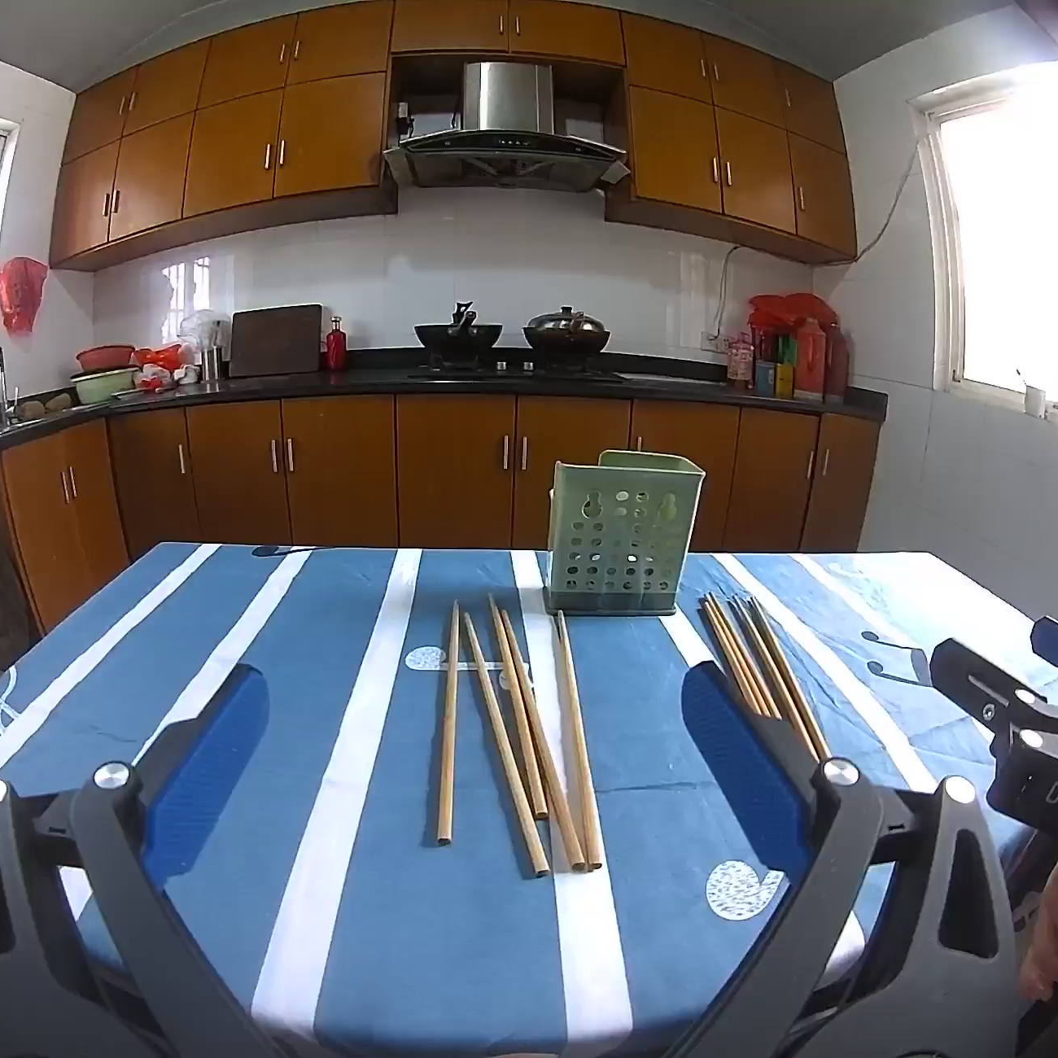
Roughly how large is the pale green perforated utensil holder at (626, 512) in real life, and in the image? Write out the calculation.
Real span ~ 15.2 cm
Opposite edges: (618, 614), (631, 451)
Apparent span = sqrt((631 - 618)**2 + (614 - 451)**2) = 164 px
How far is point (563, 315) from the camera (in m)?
1.595
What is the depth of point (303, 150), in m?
1.313
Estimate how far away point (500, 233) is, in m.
1.776
